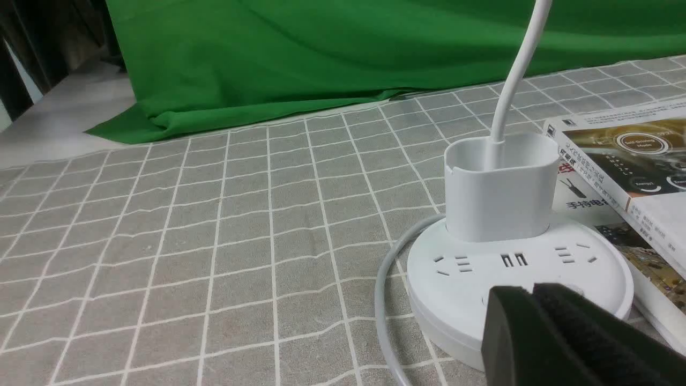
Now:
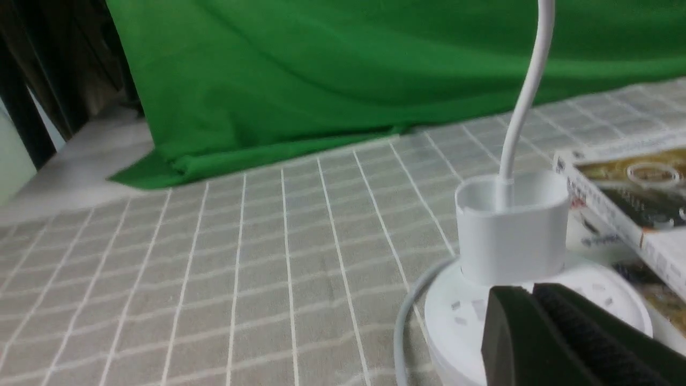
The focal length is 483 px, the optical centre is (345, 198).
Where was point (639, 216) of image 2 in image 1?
[626, 182]
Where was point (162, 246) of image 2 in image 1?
[140, 198]
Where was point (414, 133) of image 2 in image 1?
[404, 98]
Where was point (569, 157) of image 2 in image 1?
[559, 124]
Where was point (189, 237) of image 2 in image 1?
[169, 190]
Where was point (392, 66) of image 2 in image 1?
[385, 27]
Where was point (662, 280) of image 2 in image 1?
[646, 241]
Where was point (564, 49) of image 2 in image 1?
[559, 20]
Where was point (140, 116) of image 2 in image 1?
[122, 71]
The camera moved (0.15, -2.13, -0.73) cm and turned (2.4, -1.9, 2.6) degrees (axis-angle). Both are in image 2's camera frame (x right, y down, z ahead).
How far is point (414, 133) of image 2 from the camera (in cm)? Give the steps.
In image 1: (404, 98)
Lens distortion: small
With the camera's turn undone = (404, 98) rotated by (-2.4, 1.9, -2.6) degrees = (416, 116)
Shift in y = 116 − 133 = -17 px
Pixels from centre = 116 − 198 = -82 px
Depth = (focal length × move down − pixels from centre × move ahead) / shift = (483 × (-2.13) − (-82) × (-0.73)) / (-17) = (-1028.79 − 59.86) / (-17) = -1088.65 / (-17) = 64.0 cm
